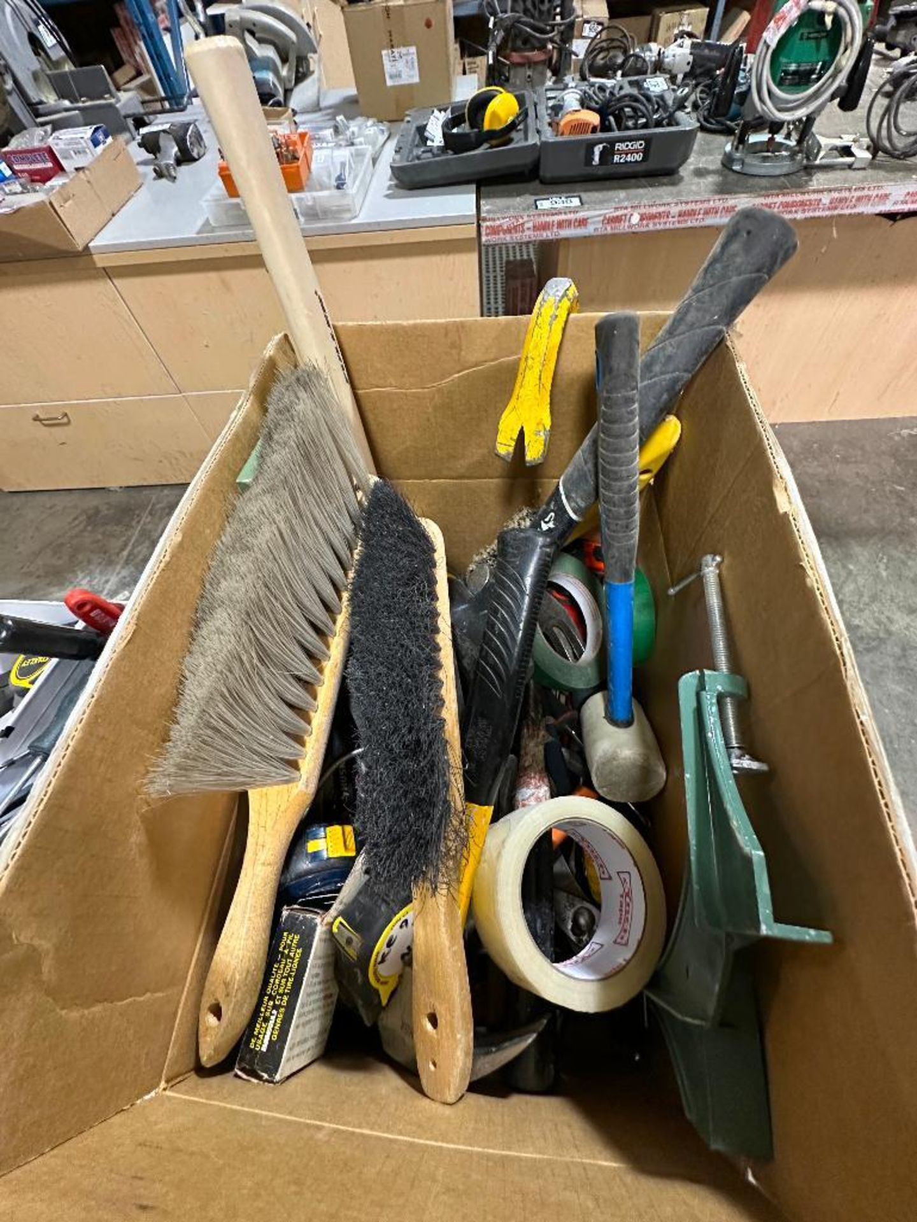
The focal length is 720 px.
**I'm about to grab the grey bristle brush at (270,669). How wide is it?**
about 71 mm

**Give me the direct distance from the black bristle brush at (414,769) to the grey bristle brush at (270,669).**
about 81 mm

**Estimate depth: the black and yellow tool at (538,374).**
about 395 mm

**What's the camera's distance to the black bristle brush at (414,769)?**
about 323 mm

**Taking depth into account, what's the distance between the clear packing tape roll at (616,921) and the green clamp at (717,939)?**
about 75 mm

